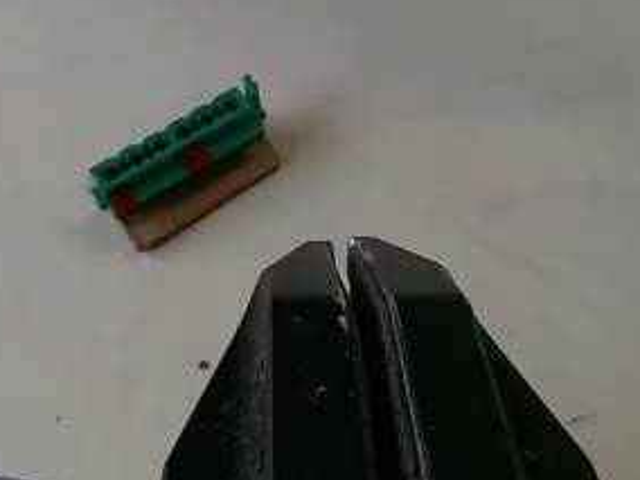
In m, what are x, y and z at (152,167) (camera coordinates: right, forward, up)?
(-0.041, 0.214, 0.018)

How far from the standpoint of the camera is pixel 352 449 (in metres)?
0.07

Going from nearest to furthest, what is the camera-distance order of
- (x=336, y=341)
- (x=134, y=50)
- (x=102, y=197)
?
(x=336, y=341) → (x=102, y=197) → (x=134, y=50)

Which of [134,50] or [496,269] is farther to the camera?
[134,50]

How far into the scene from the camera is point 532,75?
0.25 m

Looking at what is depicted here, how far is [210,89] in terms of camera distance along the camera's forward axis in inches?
9.72

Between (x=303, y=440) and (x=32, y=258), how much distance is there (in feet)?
0.56

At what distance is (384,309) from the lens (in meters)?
0.08

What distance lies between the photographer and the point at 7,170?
233 mm

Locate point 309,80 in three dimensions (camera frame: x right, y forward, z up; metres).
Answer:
(-0.003, 0.248, 0.045)

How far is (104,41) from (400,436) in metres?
0.21

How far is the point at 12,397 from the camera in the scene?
0.20 metres

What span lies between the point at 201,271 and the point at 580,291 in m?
0.09

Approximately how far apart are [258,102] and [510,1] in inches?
3.48

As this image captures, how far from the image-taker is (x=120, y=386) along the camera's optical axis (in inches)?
7.93

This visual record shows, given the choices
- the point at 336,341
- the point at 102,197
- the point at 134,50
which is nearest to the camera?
the point at 336,341

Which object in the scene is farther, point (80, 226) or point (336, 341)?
point (80, 226)

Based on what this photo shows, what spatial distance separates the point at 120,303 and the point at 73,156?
4.8 centimetres

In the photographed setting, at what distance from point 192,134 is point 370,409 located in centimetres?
15.2

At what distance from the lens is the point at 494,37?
0.838 feet

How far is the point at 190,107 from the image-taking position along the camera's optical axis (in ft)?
0.80

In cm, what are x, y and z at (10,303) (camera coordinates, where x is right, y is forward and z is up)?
(-7.6, 21.2, -1.5)
